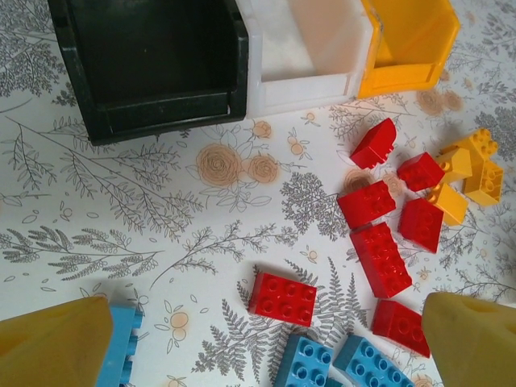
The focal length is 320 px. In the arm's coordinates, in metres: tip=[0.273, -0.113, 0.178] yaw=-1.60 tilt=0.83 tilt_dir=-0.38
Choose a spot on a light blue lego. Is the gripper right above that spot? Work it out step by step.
Light blue lego: at (307, 359)
Spot straight below the gripper: (190, 301)
Offset right in the picture: about 0.088 m
Offset up in the picture: about -0.042 m
Picture right, in the arm's axes = (cos(yaw), sin(yaw)) = (cos(-1.60), sin(-1.60)) = (-0.029, -1.000)
Picture up, in the arm's axes = (-sin(yaw), cos(yaw)) = (1.000, -0.029)
Move = offset right * picture right + offset up * picture up = 0.088 * (-0.029, -1.000) + (-0.042) * (1.000, -0.029) = (-0.045, -0.087) m
New position = tip + move = (0.273, -0.113) + (-0.045, -0.087) = (0.228, -0.200) m
Distance to move = sqrt((-0.045)^2 + (-0.087)^2) = 0.098 m
Lined up (within 0.02 m)? 0.098 >= 0.02, so no
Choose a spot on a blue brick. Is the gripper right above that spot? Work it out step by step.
Blue brick: at (115, 371)
Spot straight below the gripper: (190, 301)
Offset right in the picture: about -0.046 m
Offset up in the picture: about -0.038 m
Picture right, in the arm's axes = (cos(yaw), sin(yaw)) = (cos(-1.60), sin(-1.60)) = (-0.029, -1.000)
Picture up, in the arm's axes = (-sin(yaw), cos(yaw)) = (1.000, -0.029)
Move = offset right * picture right + offset up * picture up = -0.046 * (-0.029, -1.000) + (-0.038) * (1.000, -0.029) = (-0.037, 0.047) m
New position = tip + move = (0.273, -0.113) + (-0.037, 0.047) = (0.236, -0.066) m
Distance to move = sqrt((-0.037)^2 + 0.047^2) = 0.060 m
Lined up (within 0.02 m)? 0.060 >= 0.02, so no
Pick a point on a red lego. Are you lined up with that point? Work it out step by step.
Red lego: at (397, 322)
Spot straight below the gripper: (190, 301)
Offset right in the picture: about 0.175 m
Offset up in the picture: about -0.020 m
Picture right, in the arm's axes = (cos(yaw), sin(yaw)) = (cos(-1.60), sin(-1.60)) = (-0.029, -1.000)
Picture up, in the arm's axes = (-sin(yaw), cos(yaw)) = (1.000, -0.029)
Move = offset right * picture right + offset up * picture up = 0.175 * (-0.029, -1.000) + (-0.020) * (1.000, -0.029) = (-0.025, -0.174) m
New position = tip + move = (0.273, -0.113) + (-0.025, -0.174) = (0.248, -0.287) m
Distance to move = sqrt((-0.025)^2 + (-0.174)^2) = 0.176 m
Lined up (within 0.02 m)? 0.176 >= 0.02, so no
